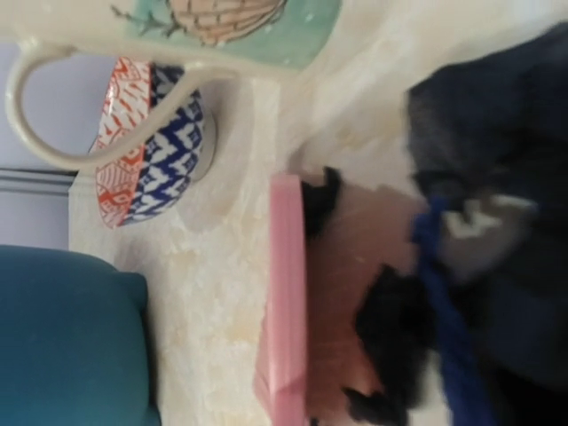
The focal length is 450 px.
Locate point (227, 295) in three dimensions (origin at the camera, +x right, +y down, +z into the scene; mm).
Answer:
(-30, 48, 259)

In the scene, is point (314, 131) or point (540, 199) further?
point (314, 131)

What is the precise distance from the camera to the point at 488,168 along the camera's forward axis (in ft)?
0.393

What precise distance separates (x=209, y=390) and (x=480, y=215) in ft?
0.678

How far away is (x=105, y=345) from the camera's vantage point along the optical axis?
1.012ft

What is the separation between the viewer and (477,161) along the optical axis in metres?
0.121

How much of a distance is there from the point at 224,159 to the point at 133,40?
11.6cm

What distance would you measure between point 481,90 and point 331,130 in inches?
3.27

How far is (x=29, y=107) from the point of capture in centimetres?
53.3

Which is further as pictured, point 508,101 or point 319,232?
point 319,232

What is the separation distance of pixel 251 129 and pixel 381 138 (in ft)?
0.316

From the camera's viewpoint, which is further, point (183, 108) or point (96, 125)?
point (96, 125)

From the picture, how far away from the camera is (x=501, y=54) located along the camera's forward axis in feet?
0.385

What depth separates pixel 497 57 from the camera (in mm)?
118

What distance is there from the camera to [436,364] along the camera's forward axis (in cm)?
14.2

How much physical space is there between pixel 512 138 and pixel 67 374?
0.298m

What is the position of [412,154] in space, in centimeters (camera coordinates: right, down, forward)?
(4.0, -1.8, 13.5)

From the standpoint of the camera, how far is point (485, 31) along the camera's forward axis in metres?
0.134

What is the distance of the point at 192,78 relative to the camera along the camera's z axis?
0.635ft

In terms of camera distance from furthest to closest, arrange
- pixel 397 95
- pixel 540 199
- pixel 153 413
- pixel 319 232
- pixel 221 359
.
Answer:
pixel 153 413, pixel 221 359, pixel 319 232, pixel 397 95, pixel 540 199

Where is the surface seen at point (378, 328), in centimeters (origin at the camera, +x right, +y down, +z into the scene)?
(3.3, 3.9, 14.7)

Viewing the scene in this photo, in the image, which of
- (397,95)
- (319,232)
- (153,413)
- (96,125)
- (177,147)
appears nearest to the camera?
(397,95)

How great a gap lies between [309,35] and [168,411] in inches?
11.11
